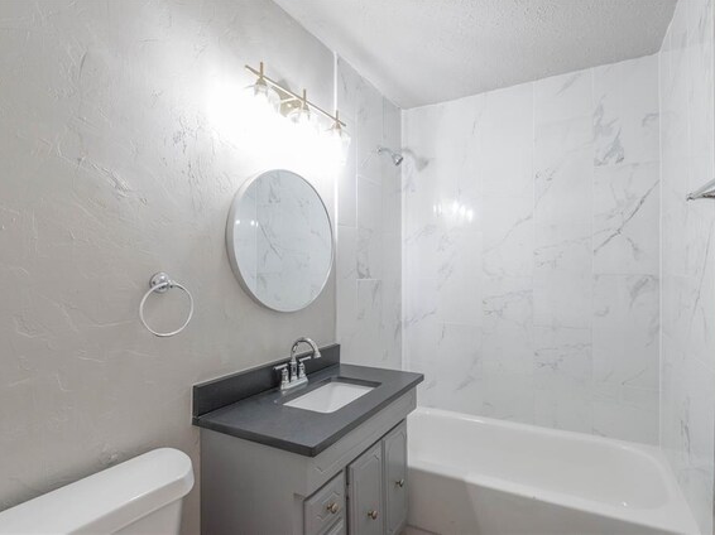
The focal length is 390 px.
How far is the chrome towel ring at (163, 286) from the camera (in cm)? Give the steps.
Endpoints: (162, 272), (162, 338)
True span: about 20.2 cm
Apparent span = 338 - 272 = 66 px
Distance from the camera = focal length * true span / apparent span = 390 * 20.2 / 66 = 119.4 cm
